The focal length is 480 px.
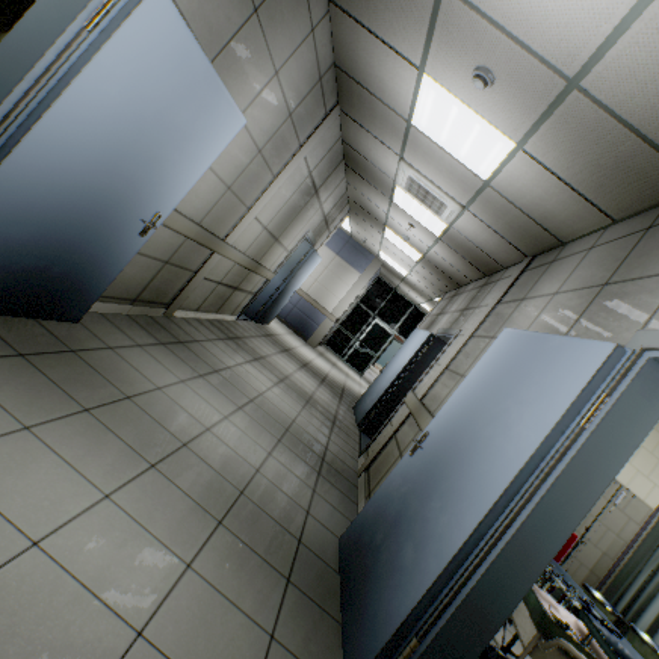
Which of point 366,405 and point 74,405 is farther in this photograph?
point 366,405

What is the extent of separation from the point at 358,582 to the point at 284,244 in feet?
20.5

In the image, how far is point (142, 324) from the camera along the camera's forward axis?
5033 millimetres

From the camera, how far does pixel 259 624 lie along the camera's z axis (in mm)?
2352

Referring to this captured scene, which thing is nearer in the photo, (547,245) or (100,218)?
(100,218)

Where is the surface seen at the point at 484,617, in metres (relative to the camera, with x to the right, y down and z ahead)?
(0.67, 1.23, 2.13)

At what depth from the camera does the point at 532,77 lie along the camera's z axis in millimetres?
2912

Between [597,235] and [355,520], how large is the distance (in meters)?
3.05

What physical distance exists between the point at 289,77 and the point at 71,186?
2.34 meters

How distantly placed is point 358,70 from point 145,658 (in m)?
4.66

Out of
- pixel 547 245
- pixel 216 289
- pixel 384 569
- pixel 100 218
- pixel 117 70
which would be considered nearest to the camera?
pixel 117 70

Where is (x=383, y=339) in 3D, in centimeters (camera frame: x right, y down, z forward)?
(199, 30, 1758)

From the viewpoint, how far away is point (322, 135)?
239 inches

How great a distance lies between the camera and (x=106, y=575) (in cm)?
199

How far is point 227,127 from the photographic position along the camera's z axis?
3572mm

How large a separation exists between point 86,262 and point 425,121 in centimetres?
319

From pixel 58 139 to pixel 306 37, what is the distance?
2436 mm

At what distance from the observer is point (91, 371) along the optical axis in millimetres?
3373

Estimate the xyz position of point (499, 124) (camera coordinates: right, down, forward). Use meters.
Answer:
(1.34, -1.62, 3.64)

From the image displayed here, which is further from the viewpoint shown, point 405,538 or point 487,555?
point 405,538

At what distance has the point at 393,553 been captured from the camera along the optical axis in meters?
2.77

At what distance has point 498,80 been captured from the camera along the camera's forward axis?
3183 millimetres

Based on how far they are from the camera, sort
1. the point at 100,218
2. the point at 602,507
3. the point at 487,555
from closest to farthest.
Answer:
the point at 487,555 → the point at 100,218 → the point at 602,507
